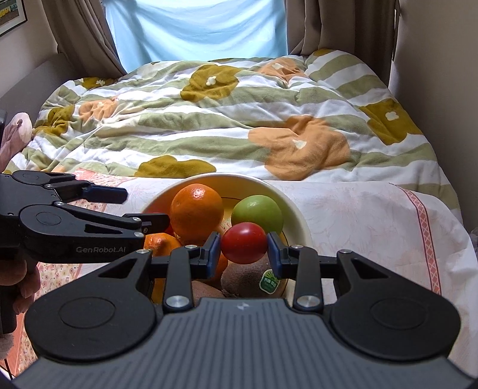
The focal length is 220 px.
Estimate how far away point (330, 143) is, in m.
0.562
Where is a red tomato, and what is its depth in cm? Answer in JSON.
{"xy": [244, 242], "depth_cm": 13.2}
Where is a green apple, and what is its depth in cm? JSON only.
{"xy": [259, 209], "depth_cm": 20.5}
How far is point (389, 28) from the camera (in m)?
0.747
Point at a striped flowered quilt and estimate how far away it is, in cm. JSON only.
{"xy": [317, 118], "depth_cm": 64.5}
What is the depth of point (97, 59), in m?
1.090
